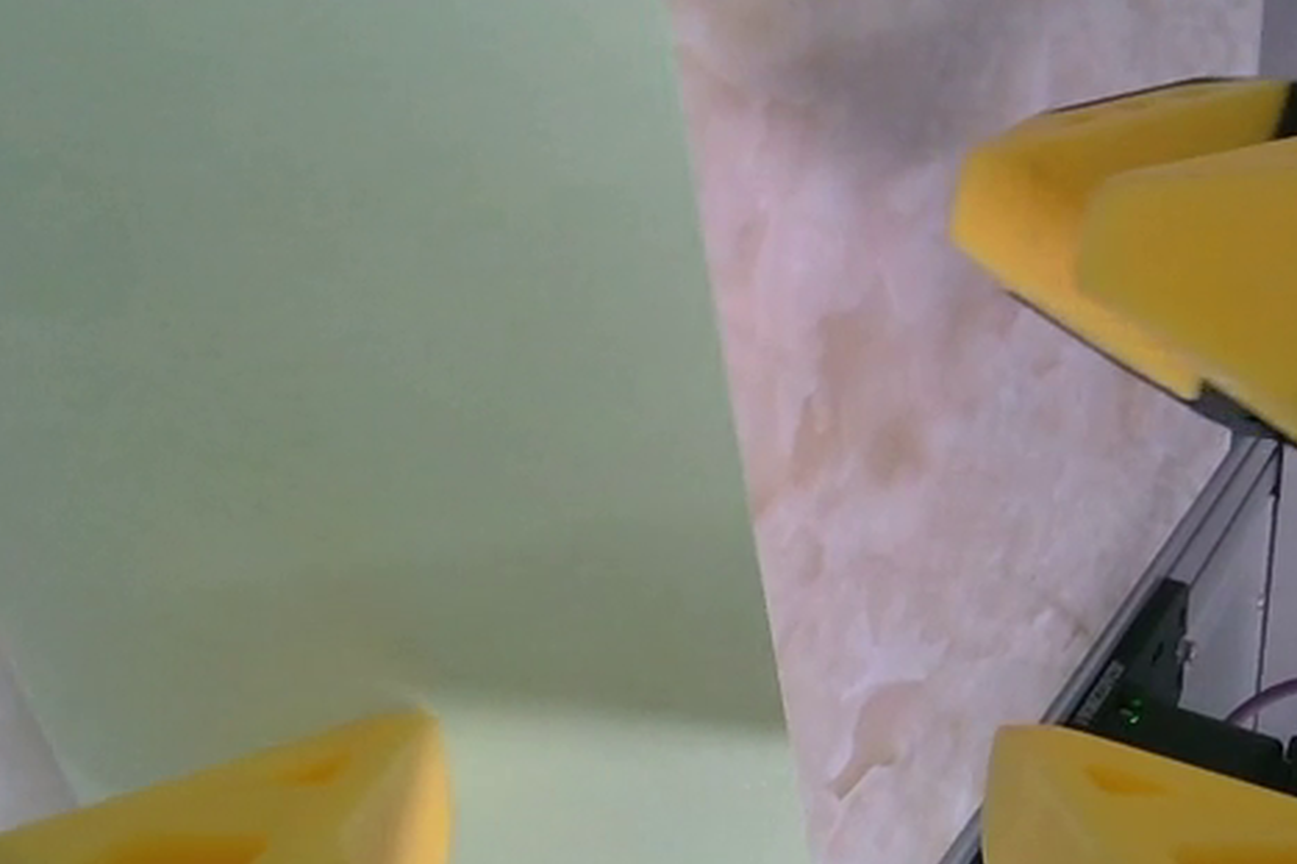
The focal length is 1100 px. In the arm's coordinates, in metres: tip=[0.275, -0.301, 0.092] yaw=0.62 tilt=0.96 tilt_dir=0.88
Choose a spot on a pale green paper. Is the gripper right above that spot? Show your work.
Pale green paper: pixel (273, 293)
Spot straight below the gripper: (645, 740)
Error right in the picture ≈ -0.024 m
Error up in the picture ≈ 0.043 m
Picture right, in the arm's axes = (cos(yaw), sin(yaw)) = (cos(0.62), sin(0.62)) = (0.814, 0.581)
Picture up, in the arm's axes = (-sin(yaw), cos(yaw)) = (-0.581, 0.814)
Move = error right * picture right + error up * picture up = -0.024 * (0.814, 0.581) + 0.043 * (-0.581, 0.814) = (-0.045, 0.021) m
Goal = tip + move = (0.275, -0.301) + (-0.045, 0.021) = (0.230, -0.280) m
Distance to move = sqrt((-0.045)^2 + 0.021^2) = 0.050 m
Lined up (within 0.02 m)? 0.050 >= 0.02, so no
